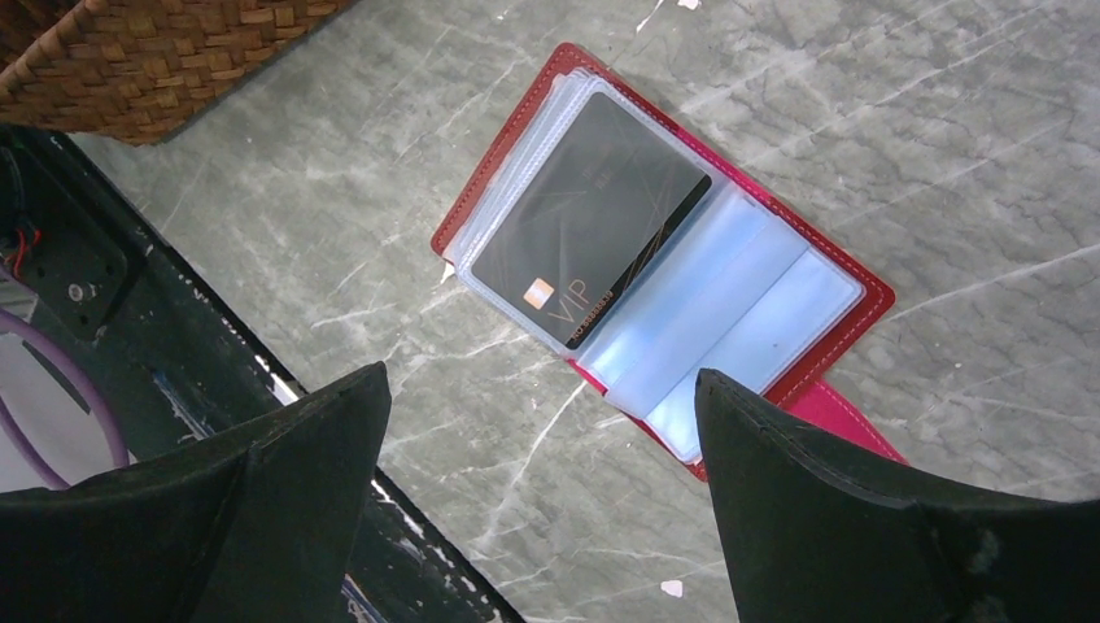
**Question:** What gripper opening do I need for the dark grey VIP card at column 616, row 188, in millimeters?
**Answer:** 53 millimeters

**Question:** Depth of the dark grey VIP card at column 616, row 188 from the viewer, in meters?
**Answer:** 0.208 meters

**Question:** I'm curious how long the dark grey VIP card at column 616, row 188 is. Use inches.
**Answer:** 3.3 inches

